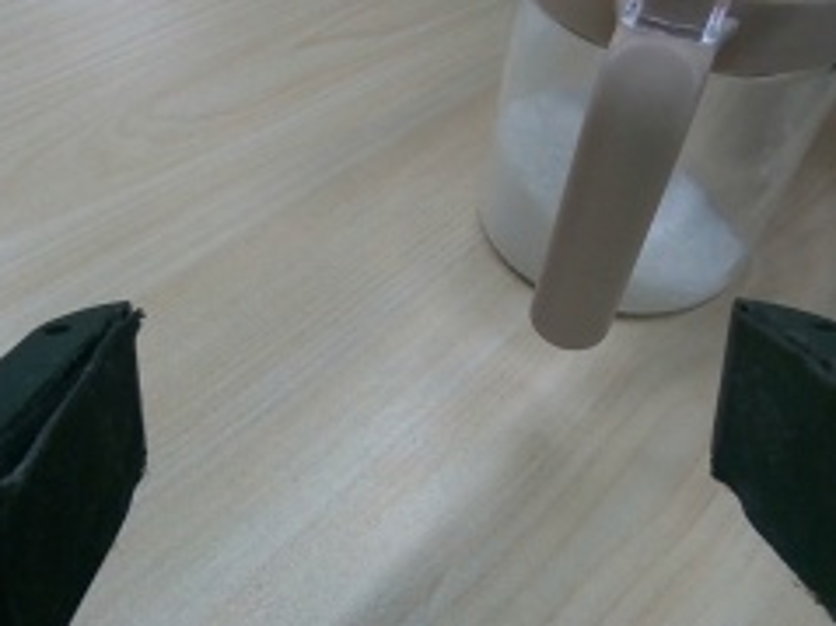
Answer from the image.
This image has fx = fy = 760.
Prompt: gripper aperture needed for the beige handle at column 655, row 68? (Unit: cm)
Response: Somewhere near 1.6 cm.

